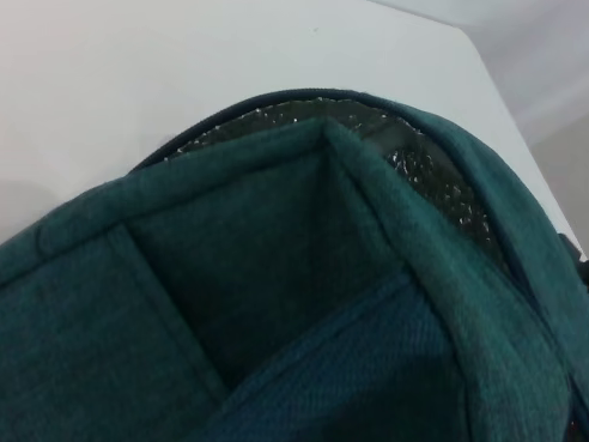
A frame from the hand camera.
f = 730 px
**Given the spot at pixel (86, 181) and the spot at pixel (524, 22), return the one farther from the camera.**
the spot at pixel (524, 22)

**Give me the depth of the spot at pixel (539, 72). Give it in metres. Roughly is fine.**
Approximately 0.99m.

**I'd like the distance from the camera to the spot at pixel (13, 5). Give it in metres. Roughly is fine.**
About 0.33m.

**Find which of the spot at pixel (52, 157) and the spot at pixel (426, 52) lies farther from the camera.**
It would be the spot at pixel (426, 52).

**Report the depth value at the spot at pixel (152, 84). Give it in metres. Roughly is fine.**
It's roughly 0.38m from the lens.

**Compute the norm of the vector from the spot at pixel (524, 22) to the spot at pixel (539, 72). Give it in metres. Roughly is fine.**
My estimate is 0.20m.

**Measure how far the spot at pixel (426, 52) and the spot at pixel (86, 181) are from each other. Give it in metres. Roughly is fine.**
Around 0.46m.

